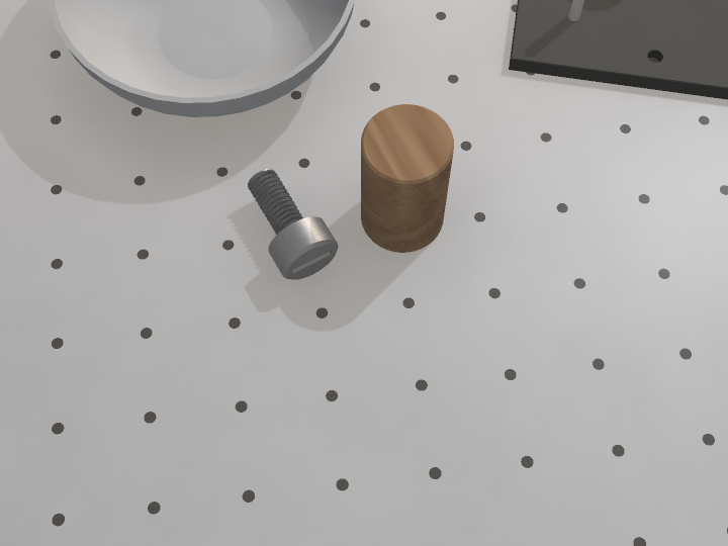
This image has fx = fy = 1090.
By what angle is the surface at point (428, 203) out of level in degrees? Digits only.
90
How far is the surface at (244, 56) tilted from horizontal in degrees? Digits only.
0
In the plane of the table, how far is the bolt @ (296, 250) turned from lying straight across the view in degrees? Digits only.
60
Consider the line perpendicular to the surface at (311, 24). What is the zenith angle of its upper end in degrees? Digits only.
37
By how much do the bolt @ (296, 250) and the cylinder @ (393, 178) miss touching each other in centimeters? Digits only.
2
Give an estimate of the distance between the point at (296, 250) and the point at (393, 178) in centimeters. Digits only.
6
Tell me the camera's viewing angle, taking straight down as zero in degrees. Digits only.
25
